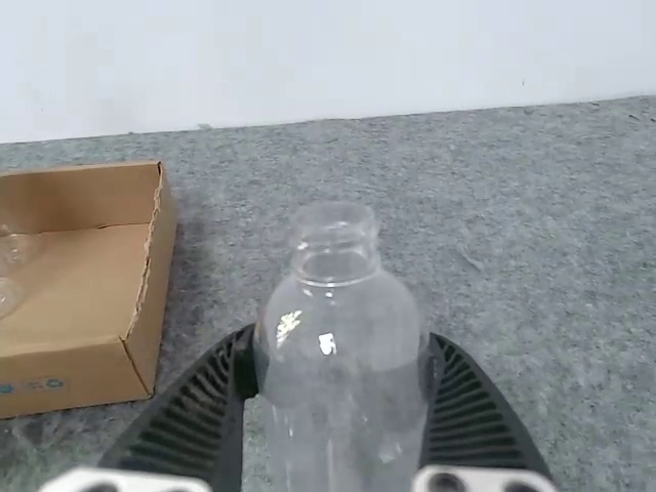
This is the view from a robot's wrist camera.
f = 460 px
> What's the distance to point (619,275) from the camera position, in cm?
Maybe 30.1 cm.
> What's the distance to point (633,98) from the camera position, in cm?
Maybe 47.0 cm.
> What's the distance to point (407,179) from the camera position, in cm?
Maybe 37.2 cm.
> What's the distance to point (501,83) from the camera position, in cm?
Maybe 44.5 cm.
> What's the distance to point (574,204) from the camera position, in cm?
Maybe 35.1 cm.
